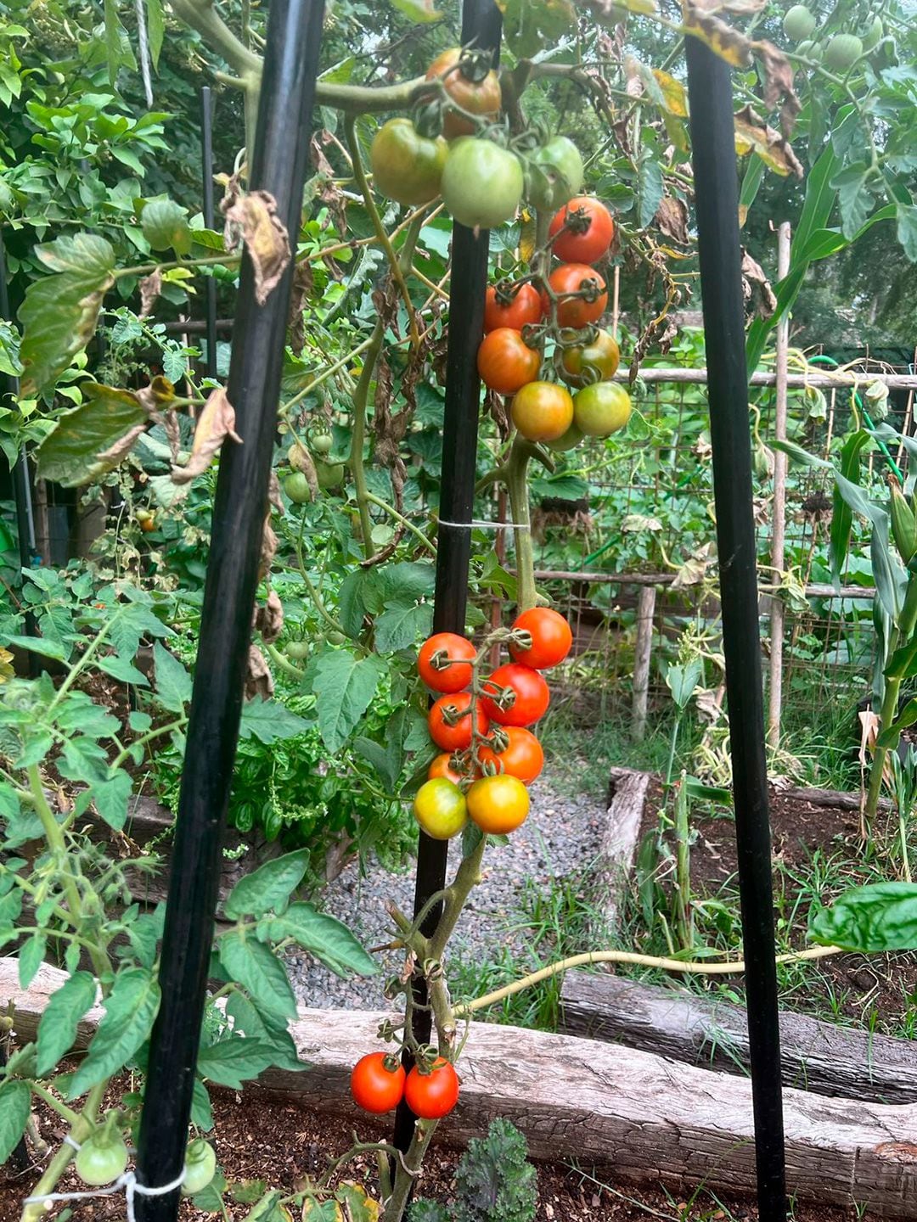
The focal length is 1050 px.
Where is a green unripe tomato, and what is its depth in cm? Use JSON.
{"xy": [482, 183], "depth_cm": 68.4}
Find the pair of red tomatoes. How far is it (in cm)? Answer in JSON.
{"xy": [399, 1085], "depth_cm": 86.9}
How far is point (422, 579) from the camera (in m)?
0.885
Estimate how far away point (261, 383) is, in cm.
65.3
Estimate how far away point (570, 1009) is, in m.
1.265
